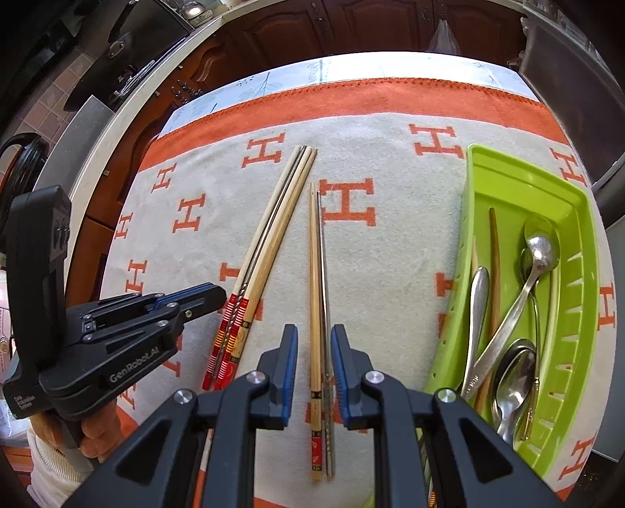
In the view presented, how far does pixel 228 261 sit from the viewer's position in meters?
0.203

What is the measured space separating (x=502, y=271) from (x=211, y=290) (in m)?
0.215

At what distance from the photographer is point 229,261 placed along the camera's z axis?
0.203 m

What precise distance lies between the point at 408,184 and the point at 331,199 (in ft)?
0.213

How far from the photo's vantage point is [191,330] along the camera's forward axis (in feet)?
0.648

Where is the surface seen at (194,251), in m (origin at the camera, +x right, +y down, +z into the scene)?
(-0.120, -0.018, 0.220)

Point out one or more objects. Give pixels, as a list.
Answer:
- lime green tray (577, 218)

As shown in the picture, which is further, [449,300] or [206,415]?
[449,300]

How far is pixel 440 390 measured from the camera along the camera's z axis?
6.9cm

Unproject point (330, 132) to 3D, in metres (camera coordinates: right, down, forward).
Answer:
(0.017, -0.136, 0.210)

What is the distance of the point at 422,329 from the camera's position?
144 mm

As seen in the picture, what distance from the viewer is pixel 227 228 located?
21.3cm

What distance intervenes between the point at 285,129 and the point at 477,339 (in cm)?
26.0

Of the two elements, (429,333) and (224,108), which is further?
(224,108)

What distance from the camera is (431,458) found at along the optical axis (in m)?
0.052

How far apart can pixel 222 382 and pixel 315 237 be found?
0.140 meters

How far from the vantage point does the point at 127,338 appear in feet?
0.296

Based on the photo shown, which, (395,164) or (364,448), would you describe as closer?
(364,448)
